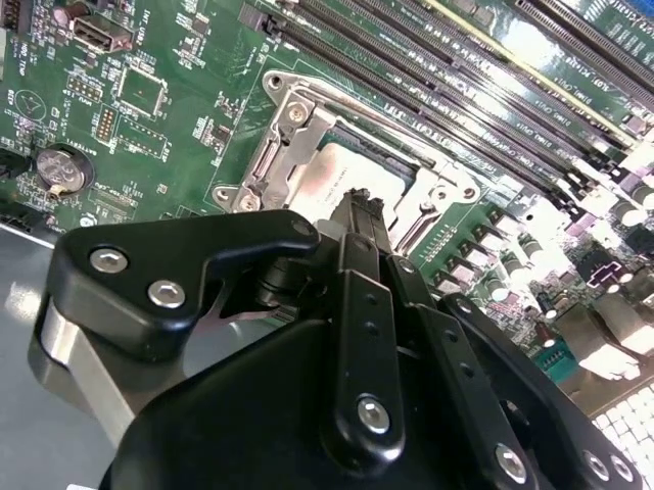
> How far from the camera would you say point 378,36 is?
~5.6in.
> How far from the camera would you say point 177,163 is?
~6.9in.
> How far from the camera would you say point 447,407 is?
~3.0in.
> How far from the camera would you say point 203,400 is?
~2.4in.
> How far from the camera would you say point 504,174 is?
~6.7in.
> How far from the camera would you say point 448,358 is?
~3.3in.
